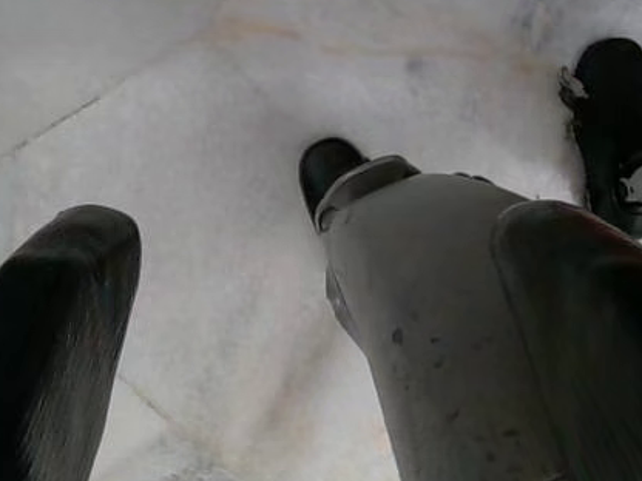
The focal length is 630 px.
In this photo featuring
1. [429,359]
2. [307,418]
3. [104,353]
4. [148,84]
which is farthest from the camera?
[307,418]

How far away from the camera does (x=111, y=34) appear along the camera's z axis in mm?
569

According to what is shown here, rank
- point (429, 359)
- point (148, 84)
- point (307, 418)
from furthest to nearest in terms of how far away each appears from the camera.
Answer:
point (307, 418) → point (148, 84) → point (429, 359)

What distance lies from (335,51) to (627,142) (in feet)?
0.929

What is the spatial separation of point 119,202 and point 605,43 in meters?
0.492

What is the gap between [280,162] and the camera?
23.91 inches

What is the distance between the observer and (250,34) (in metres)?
0.579

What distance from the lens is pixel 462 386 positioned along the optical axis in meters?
0.118

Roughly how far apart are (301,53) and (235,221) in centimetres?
17.5

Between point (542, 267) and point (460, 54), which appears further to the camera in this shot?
point (460, 54)

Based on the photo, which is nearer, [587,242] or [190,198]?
[587,242]

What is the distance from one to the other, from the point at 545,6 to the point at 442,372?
0.567 meters

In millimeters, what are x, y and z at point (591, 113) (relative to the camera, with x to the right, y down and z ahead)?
(257, -122, 606)

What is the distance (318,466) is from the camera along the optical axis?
67.5 centimetres

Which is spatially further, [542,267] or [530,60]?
[530,60]

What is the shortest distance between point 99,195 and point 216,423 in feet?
0.865

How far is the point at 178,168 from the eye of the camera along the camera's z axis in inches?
23.65

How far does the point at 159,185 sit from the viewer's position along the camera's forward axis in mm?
603

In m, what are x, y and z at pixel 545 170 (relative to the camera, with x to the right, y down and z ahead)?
(0.221, -0.070, 0.632)

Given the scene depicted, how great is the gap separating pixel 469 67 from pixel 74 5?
380 mm

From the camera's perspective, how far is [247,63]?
1.919 ft

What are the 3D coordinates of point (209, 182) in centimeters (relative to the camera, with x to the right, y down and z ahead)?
(-11.0, -5.6, 60.6)

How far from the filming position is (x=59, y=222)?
88mm
